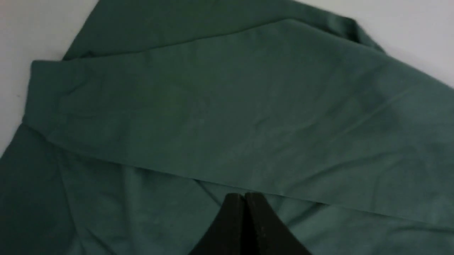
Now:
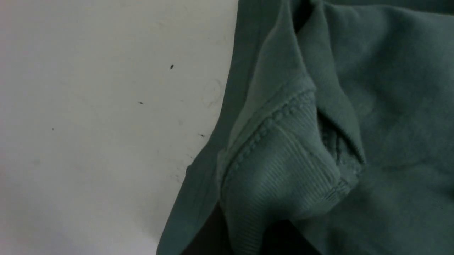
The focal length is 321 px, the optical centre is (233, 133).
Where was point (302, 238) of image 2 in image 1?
on the gripper
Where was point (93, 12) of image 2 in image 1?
out of view
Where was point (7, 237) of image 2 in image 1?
out of view
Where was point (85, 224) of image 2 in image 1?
out of view
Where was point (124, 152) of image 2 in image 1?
out of view
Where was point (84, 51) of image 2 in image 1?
out of view
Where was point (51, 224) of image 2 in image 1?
out of view
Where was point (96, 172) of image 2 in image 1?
out of view
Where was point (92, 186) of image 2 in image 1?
out of view
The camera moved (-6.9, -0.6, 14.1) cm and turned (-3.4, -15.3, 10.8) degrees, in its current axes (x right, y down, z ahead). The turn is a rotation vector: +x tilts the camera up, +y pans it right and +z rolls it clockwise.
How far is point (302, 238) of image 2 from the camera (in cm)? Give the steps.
Match in image 1: it moves with the camera, so can't triangulate
Depth by eye ≈ 8.4 cm
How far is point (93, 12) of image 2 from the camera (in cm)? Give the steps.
Match in image 1: out of view, so can't triangulate
Depth by eye ≈ 42.3 cm
